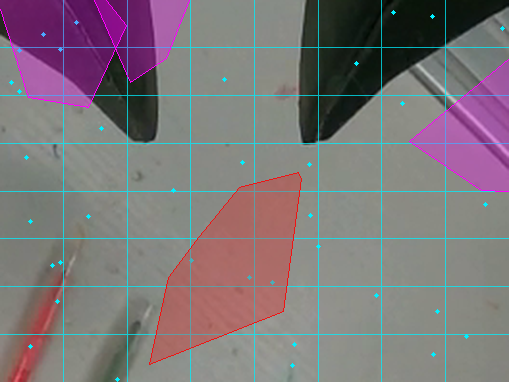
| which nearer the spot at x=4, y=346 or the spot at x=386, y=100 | The spot at x=4, y=346. |
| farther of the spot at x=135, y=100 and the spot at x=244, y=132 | The spot at x=244, y=132. |
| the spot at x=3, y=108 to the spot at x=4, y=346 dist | 84 mm. |
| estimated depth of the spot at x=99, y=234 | 274 mm. |
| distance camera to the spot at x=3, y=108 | 270 mm. |
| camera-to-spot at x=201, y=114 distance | 298 mm. |
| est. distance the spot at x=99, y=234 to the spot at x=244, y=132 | 71 mm. |
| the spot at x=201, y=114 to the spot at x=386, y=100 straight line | 84 mm. |
